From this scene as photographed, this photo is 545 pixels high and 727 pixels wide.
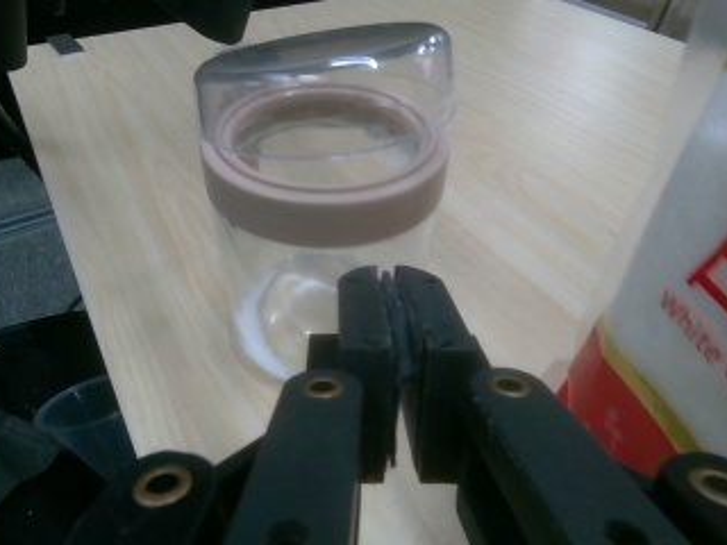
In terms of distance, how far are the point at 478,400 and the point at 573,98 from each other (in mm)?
402

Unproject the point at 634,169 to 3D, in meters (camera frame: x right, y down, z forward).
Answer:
(0.178, -0.068, 0.331)

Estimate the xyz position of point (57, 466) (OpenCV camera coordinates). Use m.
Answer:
(-0.172, 0.109, 0.268)

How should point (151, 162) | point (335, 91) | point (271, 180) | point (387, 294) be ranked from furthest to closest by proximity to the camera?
1. point (151, 162)
2. point (335, 91)
3. point (271, 180)
4. point (387, 294)

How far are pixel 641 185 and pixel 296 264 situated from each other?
258 mm

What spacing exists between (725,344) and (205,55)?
44.2cm

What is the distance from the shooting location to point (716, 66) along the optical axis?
0.352 ft

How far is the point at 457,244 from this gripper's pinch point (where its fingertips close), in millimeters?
162

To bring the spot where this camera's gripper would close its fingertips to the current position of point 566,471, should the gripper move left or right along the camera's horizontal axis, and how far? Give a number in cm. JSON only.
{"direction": "right", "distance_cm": 1.9}

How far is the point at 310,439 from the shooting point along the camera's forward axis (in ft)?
0.197

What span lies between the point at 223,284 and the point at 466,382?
18.0 centimetres

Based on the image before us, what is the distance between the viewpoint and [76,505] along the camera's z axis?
255mm

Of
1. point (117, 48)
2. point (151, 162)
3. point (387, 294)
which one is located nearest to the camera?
point (387, 294)

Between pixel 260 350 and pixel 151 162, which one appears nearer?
pixel 260 350

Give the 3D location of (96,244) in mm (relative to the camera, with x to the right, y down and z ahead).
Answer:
(-139, -15, 251)

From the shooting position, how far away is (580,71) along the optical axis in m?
0.445

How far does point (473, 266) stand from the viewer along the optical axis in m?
0.254

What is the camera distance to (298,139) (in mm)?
178

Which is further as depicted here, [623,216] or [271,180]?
[623,216]

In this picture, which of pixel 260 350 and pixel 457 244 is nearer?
pixel 260 350

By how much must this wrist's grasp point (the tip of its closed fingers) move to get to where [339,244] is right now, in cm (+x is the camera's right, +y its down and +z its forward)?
(-1.0, -1.5, 2.9)

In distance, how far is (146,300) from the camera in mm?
224

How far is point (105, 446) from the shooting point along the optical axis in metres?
0.262

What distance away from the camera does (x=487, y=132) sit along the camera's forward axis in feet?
1.166

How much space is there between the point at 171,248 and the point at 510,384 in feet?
0.714

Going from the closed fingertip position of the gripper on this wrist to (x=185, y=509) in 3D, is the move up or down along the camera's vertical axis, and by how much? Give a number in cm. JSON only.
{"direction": "down", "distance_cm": 1.9}

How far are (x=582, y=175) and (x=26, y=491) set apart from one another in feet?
1.223
